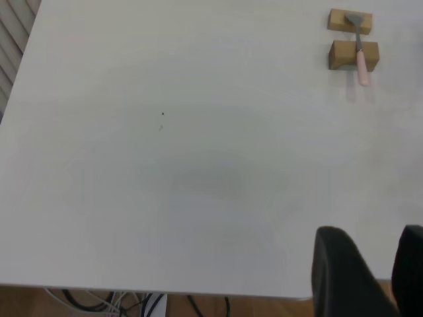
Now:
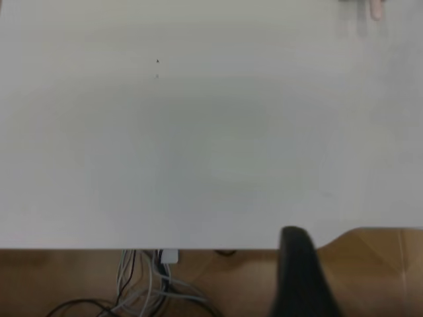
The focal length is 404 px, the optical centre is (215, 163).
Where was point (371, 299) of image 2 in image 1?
out of view
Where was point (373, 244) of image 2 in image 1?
out of view
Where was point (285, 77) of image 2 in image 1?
[283, 134]
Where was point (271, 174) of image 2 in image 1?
[270, 223]
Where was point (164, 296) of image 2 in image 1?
out of view
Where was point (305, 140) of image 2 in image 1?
[302, 191]
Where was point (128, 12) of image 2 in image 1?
[141, 75]
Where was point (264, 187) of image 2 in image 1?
[263, 235]
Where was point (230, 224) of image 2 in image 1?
[230, 271]
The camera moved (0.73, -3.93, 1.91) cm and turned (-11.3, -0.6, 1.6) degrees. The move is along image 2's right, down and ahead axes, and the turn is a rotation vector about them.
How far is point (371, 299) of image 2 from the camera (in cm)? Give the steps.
In image 1: out of view, so can't triangulate
Depth ~ 120.1 cm
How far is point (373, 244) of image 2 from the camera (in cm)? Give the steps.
In image 1: out of view, so can't triangulate
Depth ~ 123.7 cm
